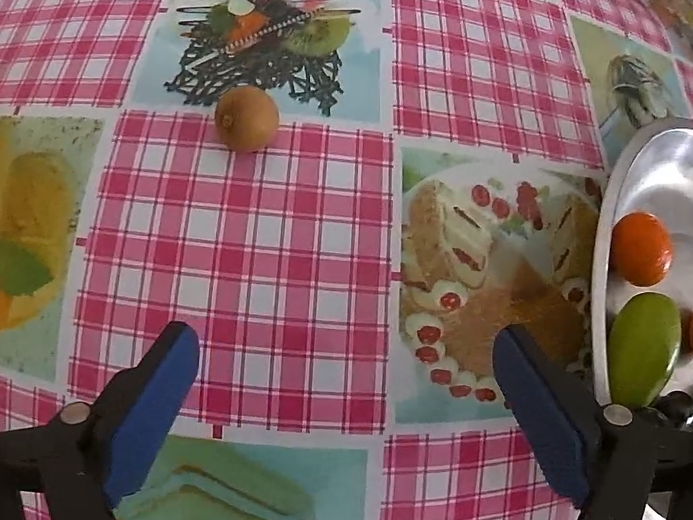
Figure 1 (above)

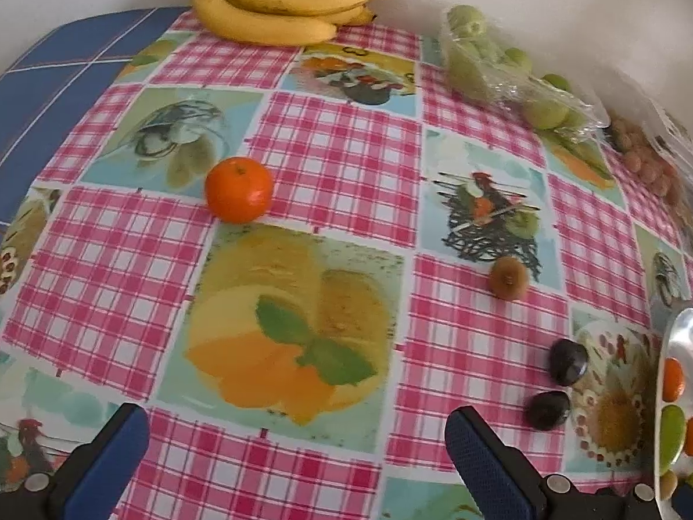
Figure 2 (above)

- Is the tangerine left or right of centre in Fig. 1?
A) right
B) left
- A) right
